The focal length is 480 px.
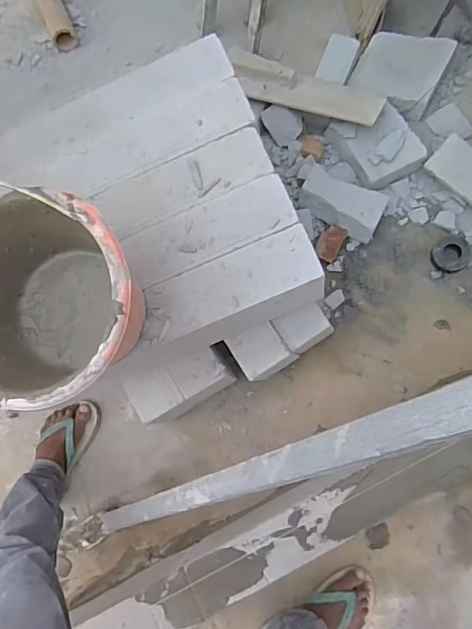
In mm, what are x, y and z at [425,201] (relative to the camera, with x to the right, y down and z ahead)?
(449, -268, 1127)

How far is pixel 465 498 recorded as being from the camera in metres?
1.009

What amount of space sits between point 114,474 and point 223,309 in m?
0.593

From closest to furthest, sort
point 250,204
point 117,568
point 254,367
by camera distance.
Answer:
point 250,204, point 254,367, point 117,568

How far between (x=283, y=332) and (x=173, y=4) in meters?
0.995

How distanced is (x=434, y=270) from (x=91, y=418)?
2.889 ft

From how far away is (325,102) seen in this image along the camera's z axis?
42.85 inches

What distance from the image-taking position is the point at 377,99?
1.069 metres

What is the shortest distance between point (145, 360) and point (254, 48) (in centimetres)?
81.0

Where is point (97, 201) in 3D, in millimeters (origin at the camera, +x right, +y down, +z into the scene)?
(-239, -194, 817)

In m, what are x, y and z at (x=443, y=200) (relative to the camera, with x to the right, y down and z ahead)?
(0.485, -0.265, 1.112)

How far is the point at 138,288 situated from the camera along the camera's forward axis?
0.782m

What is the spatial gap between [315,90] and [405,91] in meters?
0.214

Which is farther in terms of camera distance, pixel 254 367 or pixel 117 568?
pixel 117 568

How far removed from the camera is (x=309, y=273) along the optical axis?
0.755m

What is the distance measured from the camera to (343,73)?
1125 millimetres

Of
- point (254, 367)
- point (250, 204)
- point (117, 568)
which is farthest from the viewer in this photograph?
point (117, 568)

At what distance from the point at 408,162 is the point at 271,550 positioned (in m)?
0.867

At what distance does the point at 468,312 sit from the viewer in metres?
1.099

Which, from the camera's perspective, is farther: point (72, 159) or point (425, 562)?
point (425, 562)

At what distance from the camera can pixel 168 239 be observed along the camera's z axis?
0.795 meters

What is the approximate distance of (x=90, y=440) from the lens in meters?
1.145
